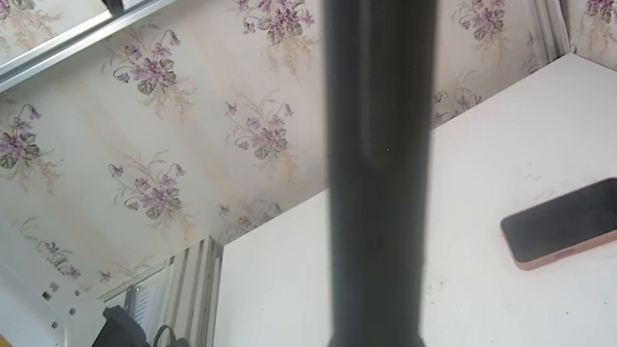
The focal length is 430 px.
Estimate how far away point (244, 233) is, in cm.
82.4
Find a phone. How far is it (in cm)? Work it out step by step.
Position in the image: (600, 213)
Endpoints: (566, 194), (586, 249)
Apparent size = √((586 − 566)² + (249 − 194)²) = 59 px
Actual size ≈ 6.8 cm
Distance = focal length × actual size / apparent size = 430 × 6.8 / 59 = 49.6 cm
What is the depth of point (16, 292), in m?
0.394
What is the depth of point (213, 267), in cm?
72.6
